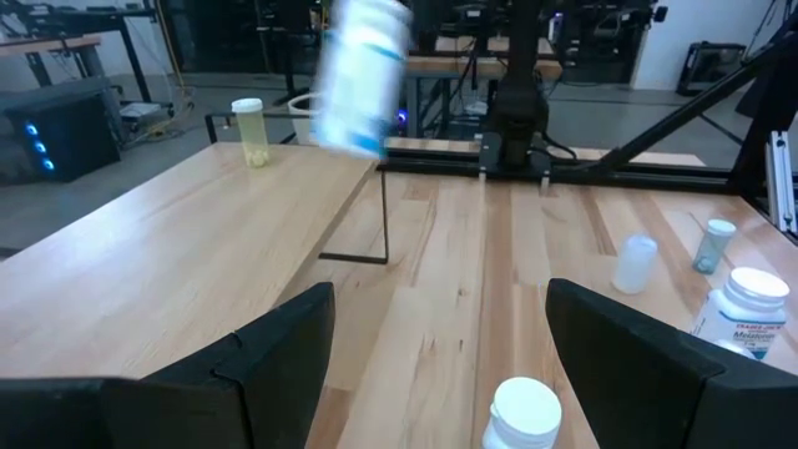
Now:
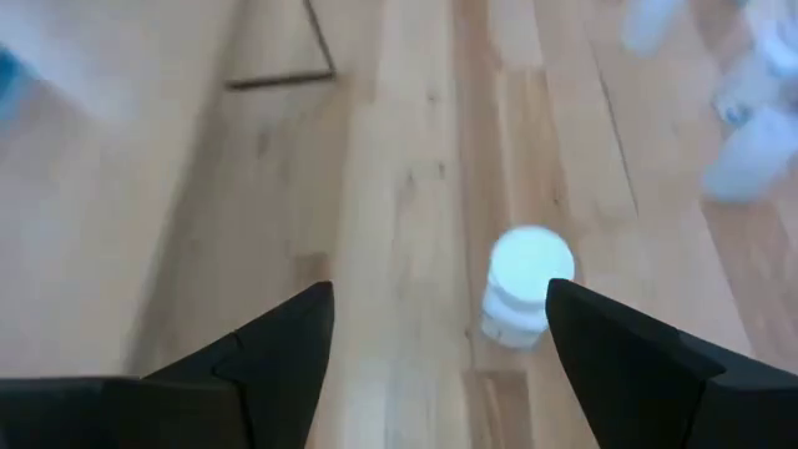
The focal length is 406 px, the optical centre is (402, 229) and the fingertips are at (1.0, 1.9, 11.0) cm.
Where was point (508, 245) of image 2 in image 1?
[508, 385]
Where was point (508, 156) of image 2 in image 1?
[517, 345]
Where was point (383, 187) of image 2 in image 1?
[410, 350]
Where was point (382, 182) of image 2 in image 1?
[409, 345]
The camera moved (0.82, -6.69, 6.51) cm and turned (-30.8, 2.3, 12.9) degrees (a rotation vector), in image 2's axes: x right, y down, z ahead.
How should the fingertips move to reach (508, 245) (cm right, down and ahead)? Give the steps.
Same point in image 1: (508, 385)
Lens distortion: small
Corrected for the turn = (508, 385) rotated by (30.8, -2.3, -12.9) degrees = (493, 136)
Parallax in y = 136 - 245 = -109 px
Pixels from centre = 136 - 229 = -93 px
Depth = (focal length * move down - pixels from centre * move ahead) / parallax = (406 * (-6.69) - (-93) * 6.51) / (-109) = (-2716.14 - (-605.43)) / (-109) = -2110.71 / (-109) = 19.4 cm
Right of the camera = (x - centre x) * depth / focal length = (508 - 402) * 19.4 / 406 = 5.1 cm
Down from the camera = (y - centre y) * depth / focal length = (245 - 229) * 19.4 / 406 = 0.8 cm
Offset = (right, down, depth) - fingertips = (5.1, 0.8, 19.4) - (1.0, 1.9, 11.0) = (4.1, -1.1, 8.4) cm
Between the fingers? no
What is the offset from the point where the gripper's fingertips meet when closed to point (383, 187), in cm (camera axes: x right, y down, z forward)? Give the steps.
Same point in image 1: (410, 350)
Lens distortion: small
Corrected for the turn = (410, 350) rotated by (30.8, -2.3, -12.9) degrees = (395, 125)
Parallax in y = 125 - 187 = -62 px
Pixels from centre = 125 - 229 = -104 px
Depth = (focal length * move down - pixels from centre * move ahead) / parallax = (406 * (-6.69) - (-104) * 6.51) / (-62) = (-2716.14 - (-677.04)) / (-62) = -2039.1 / (-62) = 32.9 cm
Right of the camera = (x - centre x) * depth / focal length = (383 - 402) * 32.9 / 406 = -1.5 cm
Down from the camera = (y - centre y) * depth / focal length = (187 - 229) * 32.9 / 406 = -3.4 cm
Offset = (right, down, depth) - fingertips = (-1.5, -3.4, 32.9) - (1.0, 1.9, 11.0) = (-2.5, -5.3, 21.9) cm
Between the fingers? no
